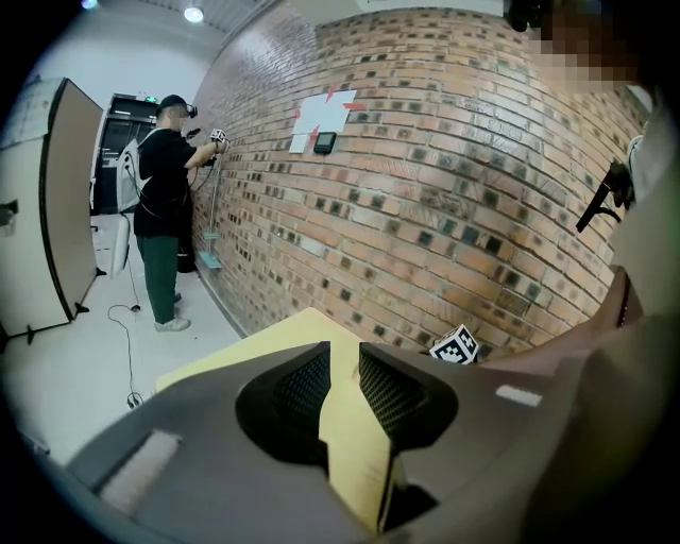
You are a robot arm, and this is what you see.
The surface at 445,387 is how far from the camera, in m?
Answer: 0.046 m
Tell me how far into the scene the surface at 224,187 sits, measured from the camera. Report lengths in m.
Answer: 1.017 m
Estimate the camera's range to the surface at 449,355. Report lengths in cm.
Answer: 26.4 cm
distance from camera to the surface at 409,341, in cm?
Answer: 52.1 cm
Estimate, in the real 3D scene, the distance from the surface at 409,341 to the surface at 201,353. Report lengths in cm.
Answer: 146.3 cm
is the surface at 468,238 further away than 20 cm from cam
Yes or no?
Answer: yes
